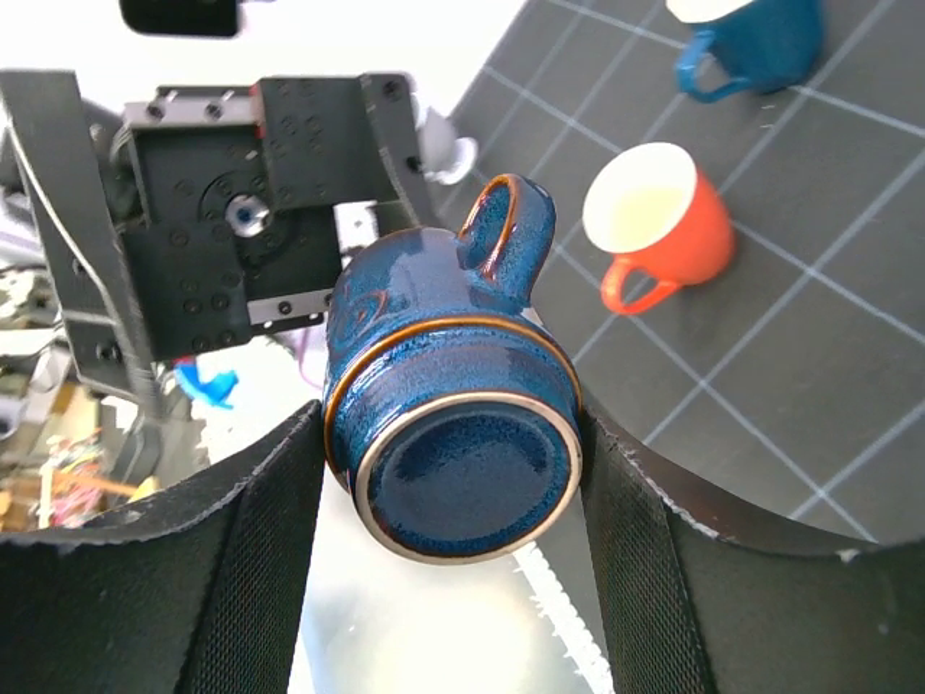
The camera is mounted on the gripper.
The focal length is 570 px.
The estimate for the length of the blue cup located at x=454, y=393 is 0.091 meters.
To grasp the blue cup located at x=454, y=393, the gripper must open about 0.057 meters.
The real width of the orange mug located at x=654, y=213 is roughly 0.089 meters.
